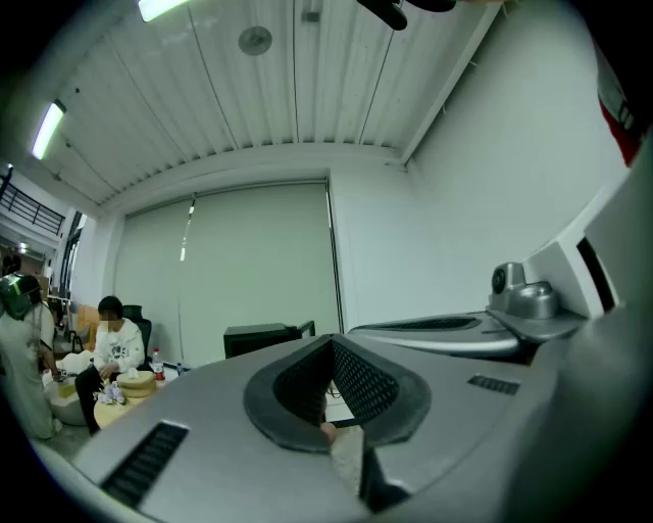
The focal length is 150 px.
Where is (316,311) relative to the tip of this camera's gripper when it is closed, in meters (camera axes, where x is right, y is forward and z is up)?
(-0.112, 1.332, -0.445)

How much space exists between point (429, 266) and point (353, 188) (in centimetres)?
113.0

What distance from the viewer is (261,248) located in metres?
1.534

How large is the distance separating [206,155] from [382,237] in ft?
7.601

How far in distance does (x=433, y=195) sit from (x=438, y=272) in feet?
2.703

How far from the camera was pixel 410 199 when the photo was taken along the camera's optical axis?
5.244 ft

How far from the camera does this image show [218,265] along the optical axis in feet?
4.761

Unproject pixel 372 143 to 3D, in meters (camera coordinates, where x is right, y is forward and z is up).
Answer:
(0.562, 1.616, 1.440)

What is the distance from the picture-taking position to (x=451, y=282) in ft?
4.130

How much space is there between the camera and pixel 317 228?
1640 mm

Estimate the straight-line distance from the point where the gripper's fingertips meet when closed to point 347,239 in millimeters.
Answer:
1316

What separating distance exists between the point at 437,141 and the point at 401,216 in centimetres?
92.5

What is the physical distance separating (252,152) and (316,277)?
1.611 m

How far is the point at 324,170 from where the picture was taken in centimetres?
163.4

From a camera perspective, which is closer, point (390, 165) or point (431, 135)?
point (431, 135)

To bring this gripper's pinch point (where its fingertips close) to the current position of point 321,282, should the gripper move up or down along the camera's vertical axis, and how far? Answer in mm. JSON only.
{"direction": "down", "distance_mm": 175}

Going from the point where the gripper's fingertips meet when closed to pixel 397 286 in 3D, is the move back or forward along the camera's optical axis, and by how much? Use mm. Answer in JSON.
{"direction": "forward", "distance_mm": 1223}

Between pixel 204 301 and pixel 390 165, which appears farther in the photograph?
pixel 390 165

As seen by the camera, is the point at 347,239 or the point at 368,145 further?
the point at 368,145

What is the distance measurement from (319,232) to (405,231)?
899mm

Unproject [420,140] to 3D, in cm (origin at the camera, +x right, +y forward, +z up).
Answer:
(107.5, 135.9, 137.3)

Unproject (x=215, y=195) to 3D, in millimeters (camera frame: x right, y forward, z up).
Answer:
(-1428, 1640, 815)

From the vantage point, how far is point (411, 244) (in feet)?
4.762

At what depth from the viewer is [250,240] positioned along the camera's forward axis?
1.545m

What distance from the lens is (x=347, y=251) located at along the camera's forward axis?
1.364m
